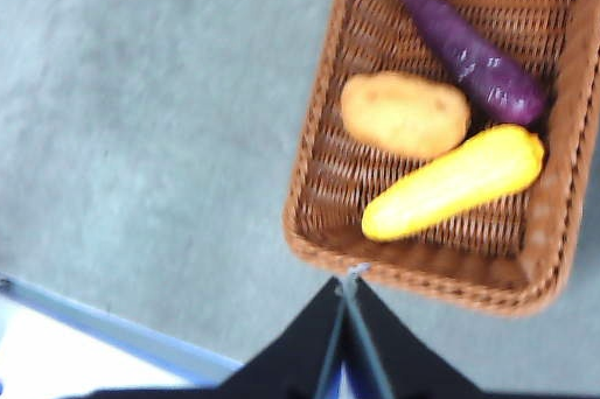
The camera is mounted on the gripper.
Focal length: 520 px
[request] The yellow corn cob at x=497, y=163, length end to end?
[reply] About 5.1 in
